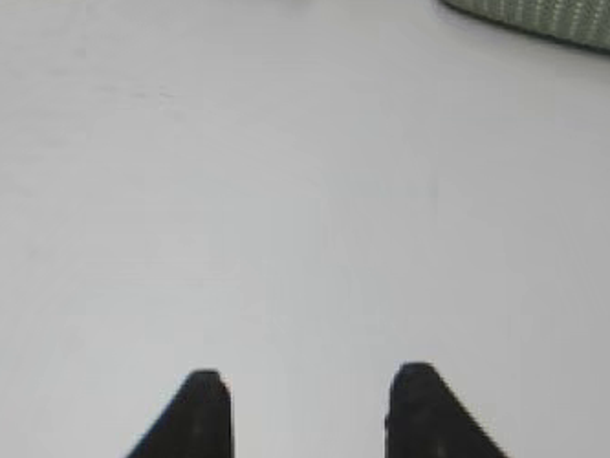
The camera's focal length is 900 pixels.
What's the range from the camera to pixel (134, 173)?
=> 45.5 centimeters
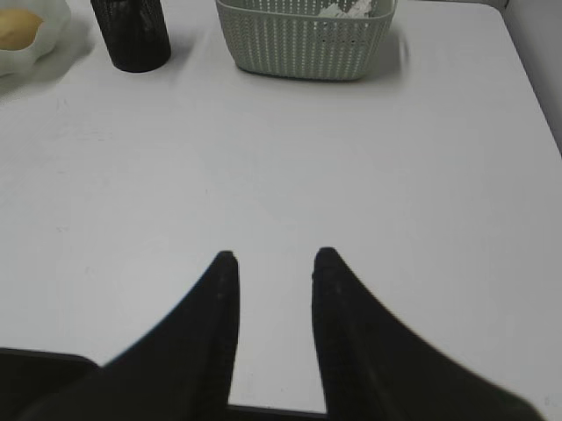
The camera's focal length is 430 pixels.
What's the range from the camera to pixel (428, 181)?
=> 43.2 centimeters
